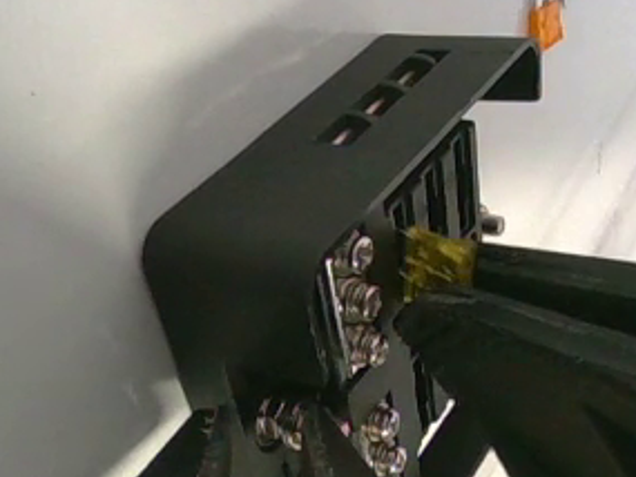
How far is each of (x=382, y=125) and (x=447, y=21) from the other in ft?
0.229

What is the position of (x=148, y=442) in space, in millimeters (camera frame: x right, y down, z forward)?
(-29, 35, 147)

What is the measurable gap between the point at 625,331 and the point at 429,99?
0.054 metres

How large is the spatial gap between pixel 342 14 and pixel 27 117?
0.262 feet

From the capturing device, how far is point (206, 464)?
11.2 centimetres

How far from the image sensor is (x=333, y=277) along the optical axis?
5.33 inches

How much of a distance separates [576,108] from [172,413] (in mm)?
212

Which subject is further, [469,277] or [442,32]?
[442,32]

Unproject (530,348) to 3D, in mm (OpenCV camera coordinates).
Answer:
(33, 18, 138)

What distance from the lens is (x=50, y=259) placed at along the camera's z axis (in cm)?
12.3

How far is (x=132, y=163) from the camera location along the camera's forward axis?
5.29 inches

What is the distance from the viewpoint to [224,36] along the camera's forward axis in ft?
0.485

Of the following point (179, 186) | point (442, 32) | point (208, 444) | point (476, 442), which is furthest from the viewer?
point (442, 32)

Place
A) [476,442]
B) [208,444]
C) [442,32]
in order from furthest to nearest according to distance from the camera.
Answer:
[442,32] > [476,442] > [208,444]

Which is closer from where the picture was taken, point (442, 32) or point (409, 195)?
point (409, 195)

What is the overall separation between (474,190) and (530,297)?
3.2 centimetres

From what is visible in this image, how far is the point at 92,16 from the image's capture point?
4.85 inches

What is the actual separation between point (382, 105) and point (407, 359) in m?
0.049

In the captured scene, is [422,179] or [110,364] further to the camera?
[422,179]

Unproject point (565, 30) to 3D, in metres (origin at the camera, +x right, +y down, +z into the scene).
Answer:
(0.078, -0.066, 0.289)

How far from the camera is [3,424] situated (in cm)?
12.0

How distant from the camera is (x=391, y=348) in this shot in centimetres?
16.2

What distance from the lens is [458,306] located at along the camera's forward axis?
5.95 inches
